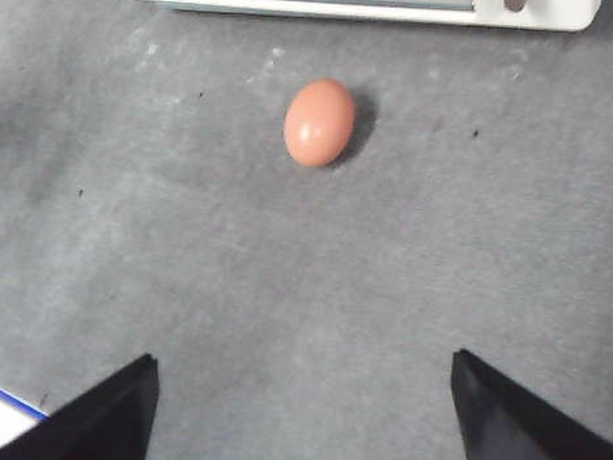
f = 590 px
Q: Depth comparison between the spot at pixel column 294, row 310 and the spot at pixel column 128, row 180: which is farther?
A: The spot at pixel column 128, row 180
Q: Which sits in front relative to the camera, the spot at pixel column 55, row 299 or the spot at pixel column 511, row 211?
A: The spot at pixel column 511, row 211
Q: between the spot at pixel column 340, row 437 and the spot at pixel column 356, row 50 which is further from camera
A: The spot at pixel column 356, row 50
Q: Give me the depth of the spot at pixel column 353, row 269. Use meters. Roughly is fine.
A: About 0.35 m
